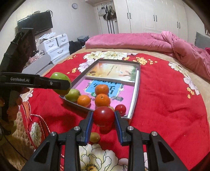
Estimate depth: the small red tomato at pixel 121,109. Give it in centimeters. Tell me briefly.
The camera is separated from the small red tomato at pixel 121,109 by 18.2 centimeters.
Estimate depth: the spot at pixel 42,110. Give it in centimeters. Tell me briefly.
The camera is separated from the spot at pixel 42,110 by 23.8 centimeters.
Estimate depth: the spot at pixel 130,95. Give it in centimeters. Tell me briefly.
The camera is separated from the spot at pixel 130,95 by 24.2 centimeters.
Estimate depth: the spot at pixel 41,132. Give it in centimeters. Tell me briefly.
The camera is separated from the spot at pixel 41,132 by 17.5 centimeters.
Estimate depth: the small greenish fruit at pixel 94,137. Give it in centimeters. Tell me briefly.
The camera is separated from the small greenish fruit at pixel 94,137 by 15.6 centimeters.
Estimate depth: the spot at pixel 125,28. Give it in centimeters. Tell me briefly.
The camera is separated from the spot at pixel 125,28 by 189.1 centimeters.
